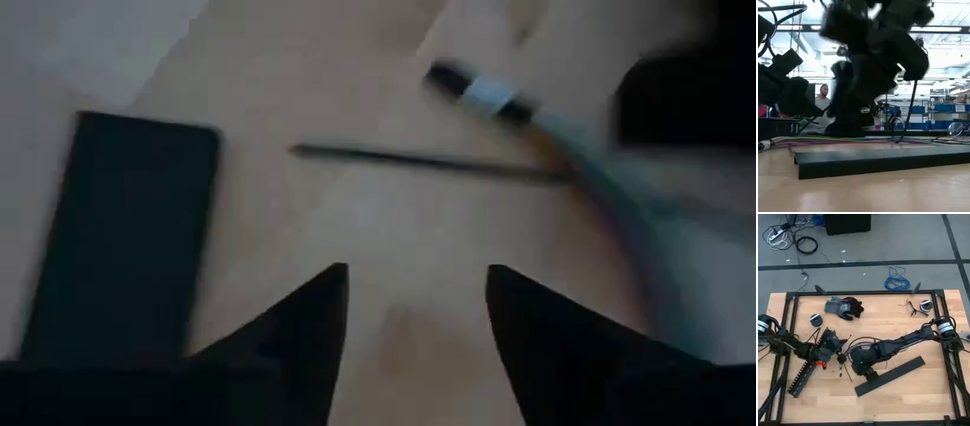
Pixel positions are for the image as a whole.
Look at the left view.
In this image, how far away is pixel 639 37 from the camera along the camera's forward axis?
19.6 centimetres

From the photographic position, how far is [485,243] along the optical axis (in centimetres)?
16.6

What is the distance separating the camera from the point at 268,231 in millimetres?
153

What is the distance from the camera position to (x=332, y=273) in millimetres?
95

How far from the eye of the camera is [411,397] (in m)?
0.152

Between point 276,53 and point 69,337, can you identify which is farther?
point 276,53

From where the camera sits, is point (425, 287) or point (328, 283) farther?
point (425, 287)

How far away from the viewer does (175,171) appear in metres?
0.149

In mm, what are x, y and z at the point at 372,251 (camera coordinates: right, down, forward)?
(-3, 16, 158)

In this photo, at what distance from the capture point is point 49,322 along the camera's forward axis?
13.4cm

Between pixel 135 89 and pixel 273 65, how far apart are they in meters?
0.056

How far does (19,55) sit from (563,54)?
23.6cm

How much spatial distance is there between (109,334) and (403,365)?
109 millimetres

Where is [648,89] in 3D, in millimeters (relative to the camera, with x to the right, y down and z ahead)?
(75, -35, 106)

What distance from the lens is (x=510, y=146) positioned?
0.574ft

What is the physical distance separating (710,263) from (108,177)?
0.267 meters
